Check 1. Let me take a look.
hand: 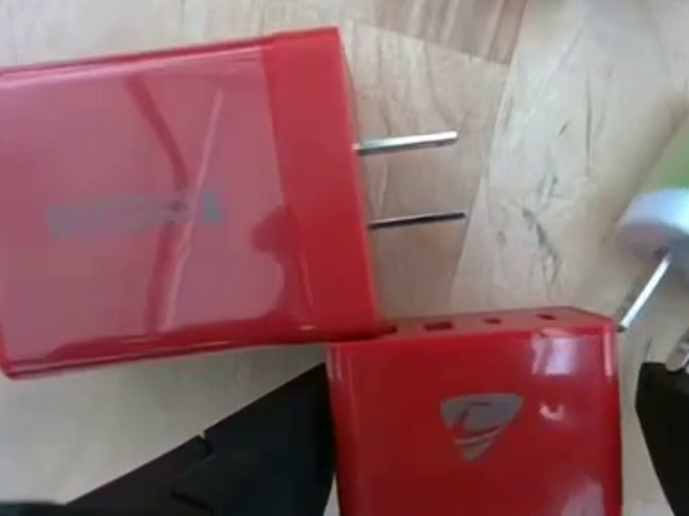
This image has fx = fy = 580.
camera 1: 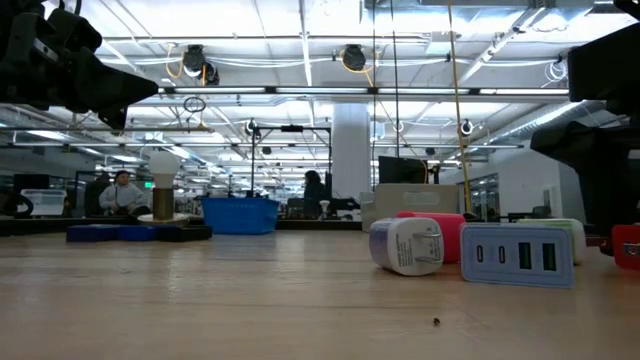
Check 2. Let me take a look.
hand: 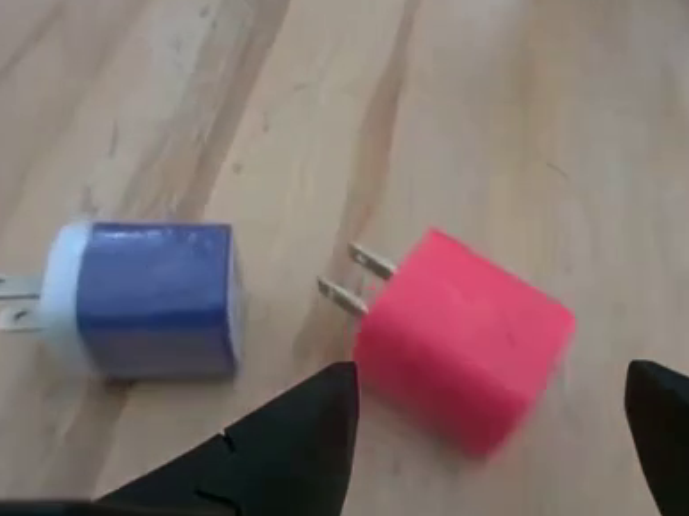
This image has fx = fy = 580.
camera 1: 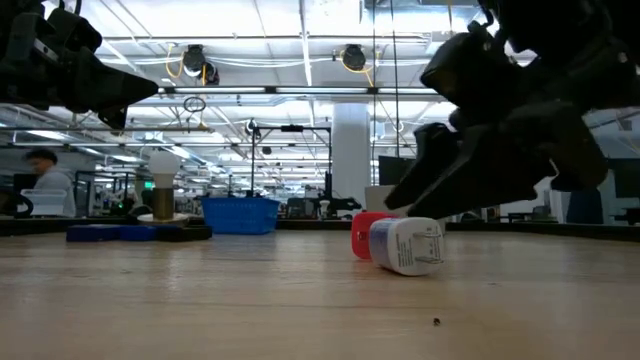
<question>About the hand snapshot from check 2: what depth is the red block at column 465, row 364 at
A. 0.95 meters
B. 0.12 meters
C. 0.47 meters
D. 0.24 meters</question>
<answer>B</answer>
